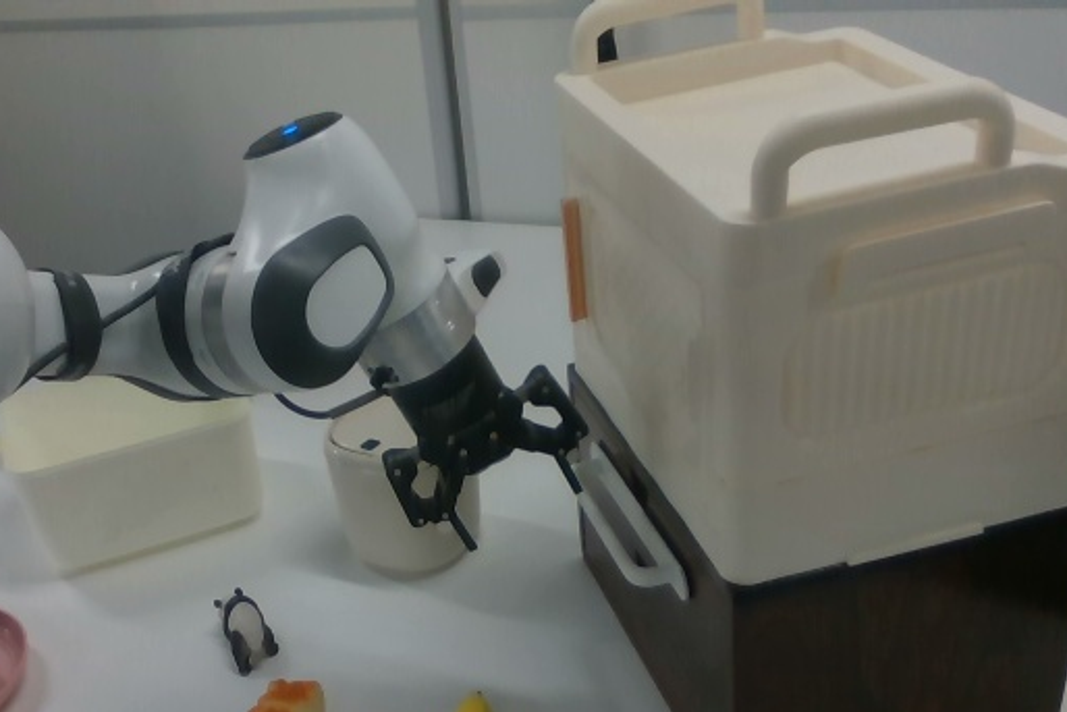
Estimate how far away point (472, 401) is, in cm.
87.3
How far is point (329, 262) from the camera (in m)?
0.741
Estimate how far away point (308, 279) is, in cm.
73.3
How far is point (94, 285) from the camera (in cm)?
77.3
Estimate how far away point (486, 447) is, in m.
0.922
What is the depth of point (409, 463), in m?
0.926
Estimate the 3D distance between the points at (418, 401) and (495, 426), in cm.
7.1
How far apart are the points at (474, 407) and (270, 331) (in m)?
0.192
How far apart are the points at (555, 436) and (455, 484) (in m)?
0.084
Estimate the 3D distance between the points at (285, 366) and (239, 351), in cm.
2.9
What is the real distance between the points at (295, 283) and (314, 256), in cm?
2.2
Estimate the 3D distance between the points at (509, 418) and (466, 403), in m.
0.053
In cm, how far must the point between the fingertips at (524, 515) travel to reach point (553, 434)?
7.0
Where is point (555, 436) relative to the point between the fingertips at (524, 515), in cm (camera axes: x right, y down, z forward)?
2.1, -5.9, -3.3
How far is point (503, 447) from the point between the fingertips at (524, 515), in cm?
7.3
